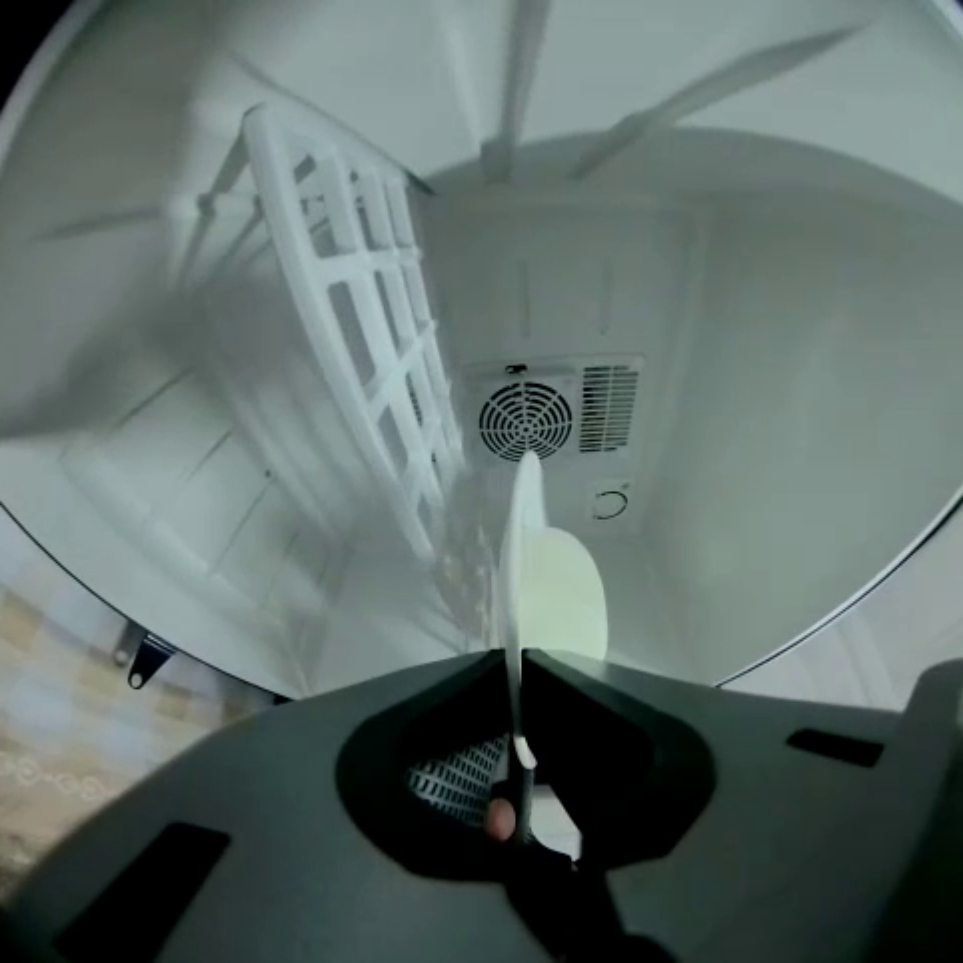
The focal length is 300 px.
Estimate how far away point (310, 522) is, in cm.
29.9
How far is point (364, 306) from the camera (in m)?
0.070
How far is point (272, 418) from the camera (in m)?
0.228
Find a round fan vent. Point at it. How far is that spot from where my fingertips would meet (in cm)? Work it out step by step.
Where the fingertips would meet: at (535, 647), depth: about 11.0 cm
Round fan vent: at (522, 416), depth: about 23.7 cm
Ahead = object depth - fingertip depth = 23.7 - 11.0 = 12.7 cm
Right of the fingertips: about -0.2 cm
Down from the fingertips: about -12.8 cm
Straight-line distance = sqrt(ahead^2 + right^2 + down^2) = sqrt(12.7^2 + (-0.2)^2 + (-12.8)^2) = 18.0 cm
